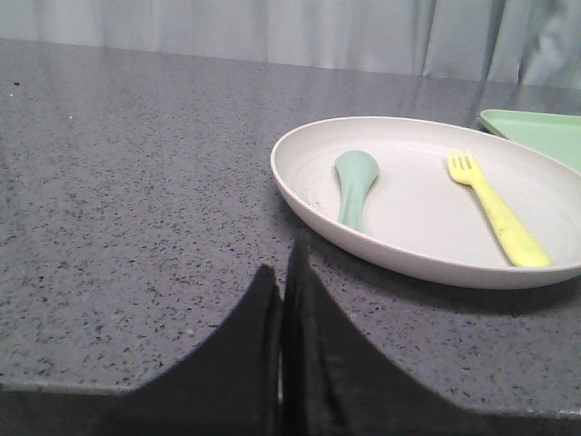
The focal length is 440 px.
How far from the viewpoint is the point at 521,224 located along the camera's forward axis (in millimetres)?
293

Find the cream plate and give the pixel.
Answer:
(300, 186)

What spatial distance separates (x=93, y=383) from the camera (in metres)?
0.17

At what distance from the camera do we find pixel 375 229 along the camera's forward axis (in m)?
0.29

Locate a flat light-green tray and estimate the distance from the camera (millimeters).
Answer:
(536,132), 505 millimeters

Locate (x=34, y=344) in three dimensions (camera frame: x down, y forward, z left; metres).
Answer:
(0.061, 0.186, 0.106)

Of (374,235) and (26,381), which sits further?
(374,235)

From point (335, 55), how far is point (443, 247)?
1.725 ft

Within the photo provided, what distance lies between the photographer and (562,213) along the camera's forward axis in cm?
31.4

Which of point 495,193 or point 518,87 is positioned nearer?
point 495,193

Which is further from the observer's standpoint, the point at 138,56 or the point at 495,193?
the point at 138,56

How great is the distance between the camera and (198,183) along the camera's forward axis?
32.7 cm

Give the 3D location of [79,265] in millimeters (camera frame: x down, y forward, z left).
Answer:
(35, 233, 110)

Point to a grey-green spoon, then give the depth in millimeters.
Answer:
[354, 184], 320 millimeters

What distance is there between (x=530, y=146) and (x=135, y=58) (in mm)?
552

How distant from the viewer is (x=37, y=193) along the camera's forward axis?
295 millimetres

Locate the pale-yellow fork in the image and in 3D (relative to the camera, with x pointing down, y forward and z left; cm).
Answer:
(497, 214), at (1.1, 30.3, -14.0)

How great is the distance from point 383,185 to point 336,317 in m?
0.27

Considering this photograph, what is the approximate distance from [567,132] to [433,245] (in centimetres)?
34.5

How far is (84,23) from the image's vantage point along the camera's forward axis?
2.324 feet

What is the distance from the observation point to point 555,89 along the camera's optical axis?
73.7cm
